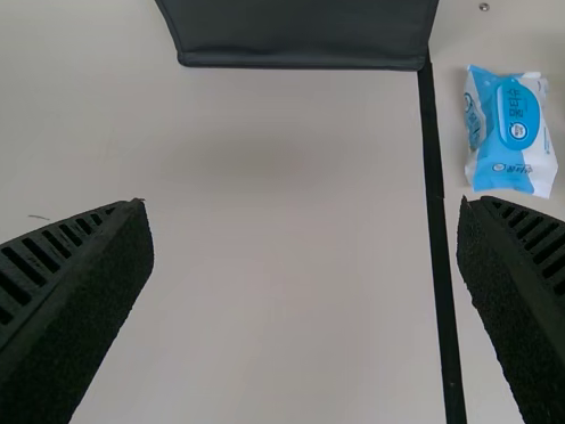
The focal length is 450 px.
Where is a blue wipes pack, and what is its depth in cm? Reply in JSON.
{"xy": [512, 156], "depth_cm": 43.9}
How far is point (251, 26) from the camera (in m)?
0.489
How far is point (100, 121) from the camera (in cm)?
50.5
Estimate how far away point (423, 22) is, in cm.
47.7
